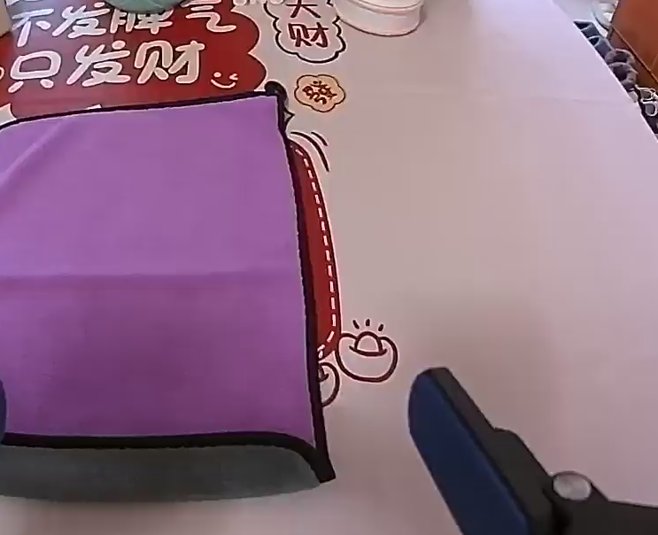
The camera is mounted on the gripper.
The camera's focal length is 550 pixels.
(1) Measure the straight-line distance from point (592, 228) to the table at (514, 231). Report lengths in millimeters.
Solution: Around 92 mm
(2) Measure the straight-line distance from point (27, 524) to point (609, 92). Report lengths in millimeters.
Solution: Around 737 mm
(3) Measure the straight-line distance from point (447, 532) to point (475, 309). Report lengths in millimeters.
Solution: Around 166 mm
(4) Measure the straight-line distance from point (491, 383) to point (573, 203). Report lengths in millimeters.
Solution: Around 212 mm
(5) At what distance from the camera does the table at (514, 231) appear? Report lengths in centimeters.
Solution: Around 45.2 cm
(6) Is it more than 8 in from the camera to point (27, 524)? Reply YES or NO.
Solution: YES
